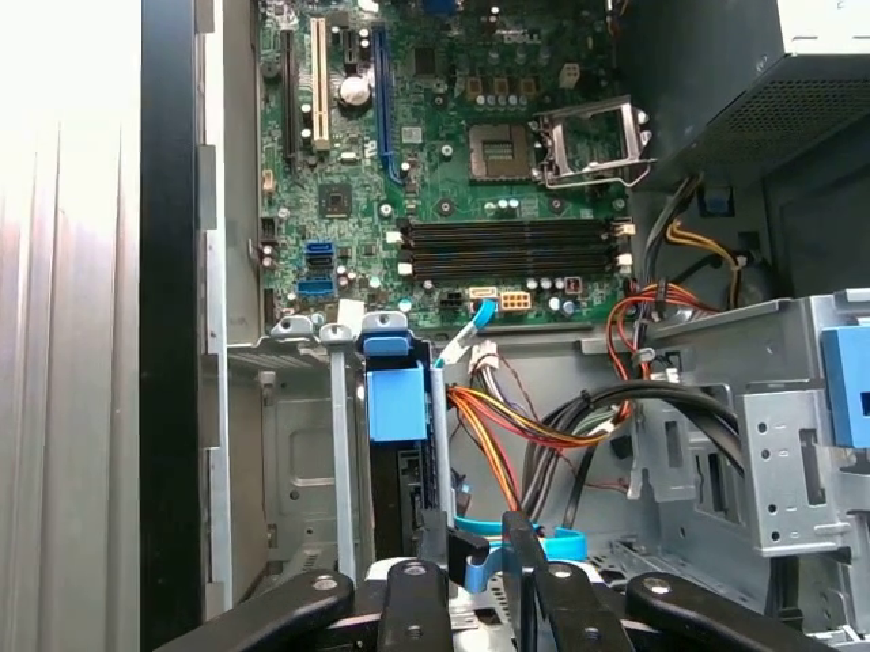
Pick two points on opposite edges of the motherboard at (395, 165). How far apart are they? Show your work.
Physical size ≈ 24.3 cm
Opposite edges: (261, 165), (635, 165)
Size in the image = 635 − 261 = 374 px
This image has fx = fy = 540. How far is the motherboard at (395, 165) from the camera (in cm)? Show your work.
Distance = focal length × physical size / size in the image = 540 × 24.3 / 374 = 35.1 cm
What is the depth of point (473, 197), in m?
0.36
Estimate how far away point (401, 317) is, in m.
0.20
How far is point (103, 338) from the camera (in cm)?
34.5
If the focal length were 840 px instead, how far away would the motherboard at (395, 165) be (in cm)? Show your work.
Distance = focal length × physical size / size in the image = 840 × 24.3 / 374 = 54.6 cm
